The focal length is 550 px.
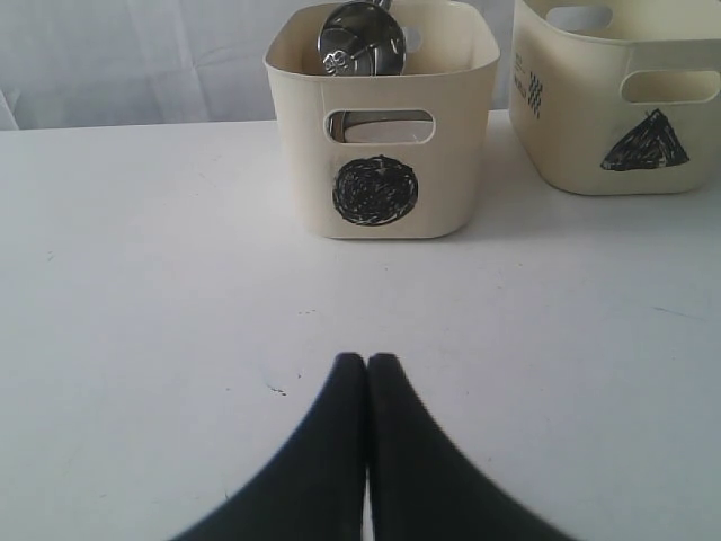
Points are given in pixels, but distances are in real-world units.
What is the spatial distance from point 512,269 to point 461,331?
0.084m

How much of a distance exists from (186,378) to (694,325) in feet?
1.096

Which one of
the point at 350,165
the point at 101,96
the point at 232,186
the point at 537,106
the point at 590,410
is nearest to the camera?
the point at 590,410

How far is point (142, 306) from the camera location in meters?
0.414

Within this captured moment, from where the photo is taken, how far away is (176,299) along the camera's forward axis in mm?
419

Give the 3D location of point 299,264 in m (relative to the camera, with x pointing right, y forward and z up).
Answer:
(-0.049, 0.449, -0.015)

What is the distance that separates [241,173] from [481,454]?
1.291ft

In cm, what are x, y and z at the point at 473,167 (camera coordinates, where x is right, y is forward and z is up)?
(9.1, 44.3, 6.2)

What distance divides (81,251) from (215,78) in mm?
355

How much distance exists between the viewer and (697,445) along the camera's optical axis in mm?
297

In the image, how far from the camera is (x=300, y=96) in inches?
15.37

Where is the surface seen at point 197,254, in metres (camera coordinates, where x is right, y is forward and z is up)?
(-0.136, 0.468, -0.007)

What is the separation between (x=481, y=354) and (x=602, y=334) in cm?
8.3

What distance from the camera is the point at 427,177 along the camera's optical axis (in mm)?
424

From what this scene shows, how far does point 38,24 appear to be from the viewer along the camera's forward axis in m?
0.711

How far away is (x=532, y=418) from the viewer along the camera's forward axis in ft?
1.033

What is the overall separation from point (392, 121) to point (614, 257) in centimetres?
20.4

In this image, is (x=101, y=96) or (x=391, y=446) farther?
(x=101, y=96)

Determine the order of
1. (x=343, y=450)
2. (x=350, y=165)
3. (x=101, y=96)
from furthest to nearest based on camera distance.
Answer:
(x=101, y=96) → (x=350, y=165) → (x=343, y=450)

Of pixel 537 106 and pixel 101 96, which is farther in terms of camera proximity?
pixel 101 96

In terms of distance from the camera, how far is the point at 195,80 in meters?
0.748

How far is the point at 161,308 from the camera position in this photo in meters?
0.411

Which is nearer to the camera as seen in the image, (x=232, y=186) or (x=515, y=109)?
(x=232, y=186)
